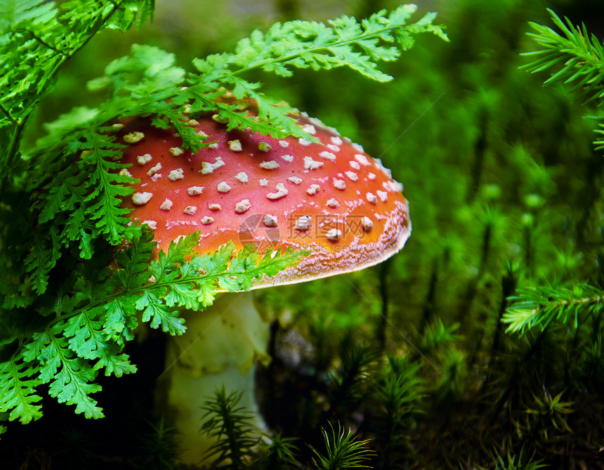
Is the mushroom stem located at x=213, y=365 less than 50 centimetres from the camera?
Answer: yep
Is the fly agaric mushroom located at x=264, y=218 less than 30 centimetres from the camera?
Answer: yep
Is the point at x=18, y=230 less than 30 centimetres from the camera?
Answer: yep
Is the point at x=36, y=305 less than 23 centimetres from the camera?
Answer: yep
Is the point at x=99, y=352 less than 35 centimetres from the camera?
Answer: yep
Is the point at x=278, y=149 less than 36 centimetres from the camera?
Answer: yep
